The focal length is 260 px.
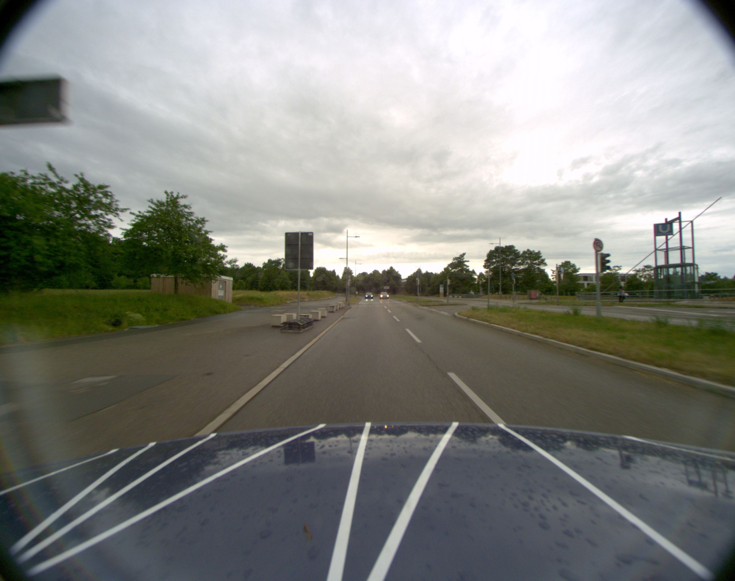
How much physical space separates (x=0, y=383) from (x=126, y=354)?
215 cm

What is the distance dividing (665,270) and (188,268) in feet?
185

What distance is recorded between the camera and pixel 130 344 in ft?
26.7

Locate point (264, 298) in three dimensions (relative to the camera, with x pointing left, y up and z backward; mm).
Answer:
(10620, -509, -26192)

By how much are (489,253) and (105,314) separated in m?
77.2

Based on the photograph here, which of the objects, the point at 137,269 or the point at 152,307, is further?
the point at 137,269

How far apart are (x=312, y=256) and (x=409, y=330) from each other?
5.21 meters

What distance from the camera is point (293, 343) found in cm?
854

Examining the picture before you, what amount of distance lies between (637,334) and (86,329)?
1941 cm

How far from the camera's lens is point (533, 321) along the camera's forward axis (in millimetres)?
11953

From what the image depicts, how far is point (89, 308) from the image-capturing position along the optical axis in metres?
10.8

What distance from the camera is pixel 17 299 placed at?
10.4m

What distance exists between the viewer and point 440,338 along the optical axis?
9.37 meters

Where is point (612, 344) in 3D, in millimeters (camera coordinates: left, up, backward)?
(-6310, -1334, -6690)

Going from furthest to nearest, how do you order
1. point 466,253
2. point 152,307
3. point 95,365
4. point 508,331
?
point 466,253
point 152,307
point 508,331
point 95,365

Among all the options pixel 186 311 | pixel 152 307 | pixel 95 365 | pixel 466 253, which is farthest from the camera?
pixel 466 253

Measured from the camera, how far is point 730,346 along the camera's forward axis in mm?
6451

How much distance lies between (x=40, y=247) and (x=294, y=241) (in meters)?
9.13

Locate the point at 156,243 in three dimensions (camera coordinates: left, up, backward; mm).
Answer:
(12832, 3013, -15580)

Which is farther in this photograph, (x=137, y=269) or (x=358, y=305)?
(x=358, y=305)

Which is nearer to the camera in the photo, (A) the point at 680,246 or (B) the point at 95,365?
(B) the point at 95,365

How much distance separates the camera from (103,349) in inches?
288

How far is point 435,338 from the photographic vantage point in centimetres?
932
